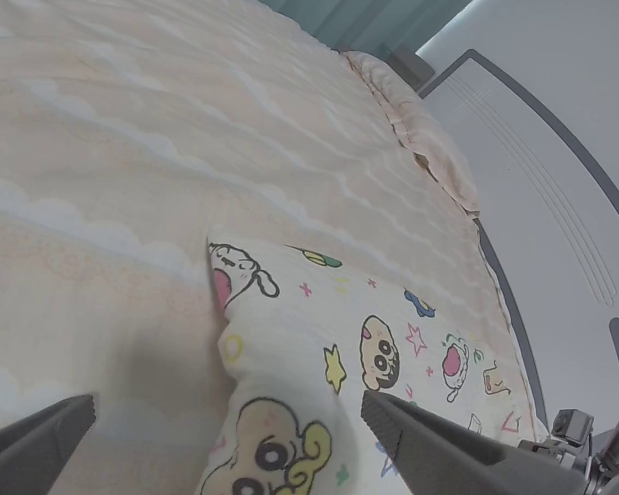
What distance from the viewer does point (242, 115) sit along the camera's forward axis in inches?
9.55

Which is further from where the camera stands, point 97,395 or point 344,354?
point 344,354

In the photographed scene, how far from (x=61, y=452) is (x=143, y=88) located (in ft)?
0.725

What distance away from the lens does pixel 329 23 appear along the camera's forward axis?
126.0 cm

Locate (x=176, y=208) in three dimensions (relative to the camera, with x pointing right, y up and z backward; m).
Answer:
(-0.070, 0.022, -0.141)

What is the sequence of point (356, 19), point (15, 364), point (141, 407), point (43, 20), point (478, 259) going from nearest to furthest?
point (15, 364) < point (141, 407) < point (43, 20) < point (478, 259) < point (356, 19)

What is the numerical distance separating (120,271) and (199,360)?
52 mm

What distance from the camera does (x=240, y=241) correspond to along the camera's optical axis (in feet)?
0.457

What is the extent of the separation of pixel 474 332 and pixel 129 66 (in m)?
0.544

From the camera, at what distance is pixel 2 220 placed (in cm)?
7.0

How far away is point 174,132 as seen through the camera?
16.9 cm

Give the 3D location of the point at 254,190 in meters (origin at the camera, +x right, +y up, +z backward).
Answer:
(-0.038, 0.040, -0.198)

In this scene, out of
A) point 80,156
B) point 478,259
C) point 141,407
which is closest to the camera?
point 141,407

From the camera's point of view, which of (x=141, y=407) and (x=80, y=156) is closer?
(x=141, y=407)

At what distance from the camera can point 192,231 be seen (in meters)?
0.141

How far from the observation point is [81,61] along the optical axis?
136 mm

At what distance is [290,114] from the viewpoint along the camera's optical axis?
316mm

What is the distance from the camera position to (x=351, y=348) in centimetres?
14.6

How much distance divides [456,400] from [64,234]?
0.276 metres

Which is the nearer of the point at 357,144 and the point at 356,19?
the point at 357,144

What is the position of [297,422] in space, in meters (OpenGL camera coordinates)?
(-0.001, -0.055, -0.082)

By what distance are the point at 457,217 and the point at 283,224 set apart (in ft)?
2.442

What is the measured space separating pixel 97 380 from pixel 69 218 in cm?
7.2
